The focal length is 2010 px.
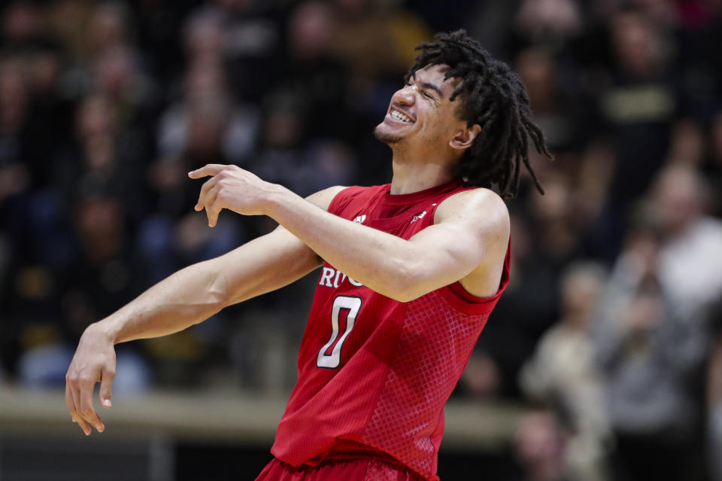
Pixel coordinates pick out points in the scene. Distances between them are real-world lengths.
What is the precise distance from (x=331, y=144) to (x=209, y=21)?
12.9 ft

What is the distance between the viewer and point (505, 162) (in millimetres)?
9055

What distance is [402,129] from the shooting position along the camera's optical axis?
8.89m

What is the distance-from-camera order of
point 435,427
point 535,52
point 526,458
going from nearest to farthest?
point 435,427 → point 526,458 → point 535,52

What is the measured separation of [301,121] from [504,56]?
2.32 m

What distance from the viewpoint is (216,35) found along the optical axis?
2352cm

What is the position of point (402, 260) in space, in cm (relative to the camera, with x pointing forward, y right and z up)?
(731, 15, -7)

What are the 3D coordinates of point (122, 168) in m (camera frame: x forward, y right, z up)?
(21.94, -2.60, 0.79)

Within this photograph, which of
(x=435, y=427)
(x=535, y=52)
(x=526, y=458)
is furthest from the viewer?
(x=535, y=52)

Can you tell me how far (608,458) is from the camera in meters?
16.3

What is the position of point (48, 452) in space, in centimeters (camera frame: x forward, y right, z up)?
(1798, -280, -189)

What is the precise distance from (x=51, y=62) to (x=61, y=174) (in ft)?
8.46

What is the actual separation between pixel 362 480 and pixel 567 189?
11741 mm

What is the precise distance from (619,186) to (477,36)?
5.52 meters

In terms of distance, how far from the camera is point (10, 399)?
18.0 m

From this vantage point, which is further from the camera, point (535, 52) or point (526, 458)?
point (535, 52)

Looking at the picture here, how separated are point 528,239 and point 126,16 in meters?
9.24

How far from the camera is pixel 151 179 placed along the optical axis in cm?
2184

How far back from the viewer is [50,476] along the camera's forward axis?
58.6 ft

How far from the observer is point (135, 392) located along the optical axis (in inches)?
729

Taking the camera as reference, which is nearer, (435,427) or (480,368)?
(435,427)

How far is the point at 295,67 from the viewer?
22.8 meters

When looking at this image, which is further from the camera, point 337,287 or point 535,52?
point 535,52
